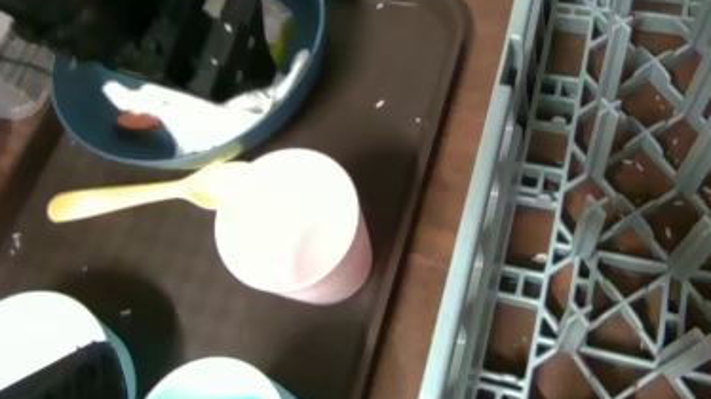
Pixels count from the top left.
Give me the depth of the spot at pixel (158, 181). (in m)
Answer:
That's 0.450 metres.
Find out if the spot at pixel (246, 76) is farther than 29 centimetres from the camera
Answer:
Yes.
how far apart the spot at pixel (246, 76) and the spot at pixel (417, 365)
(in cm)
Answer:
approx 20.2 centimetres
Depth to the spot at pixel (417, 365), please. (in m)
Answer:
0.360 metres, roughly.
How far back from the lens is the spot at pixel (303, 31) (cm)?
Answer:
Around 43.4 centimetres.
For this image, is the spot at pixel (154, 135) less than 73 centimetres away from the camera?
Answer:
Yes.
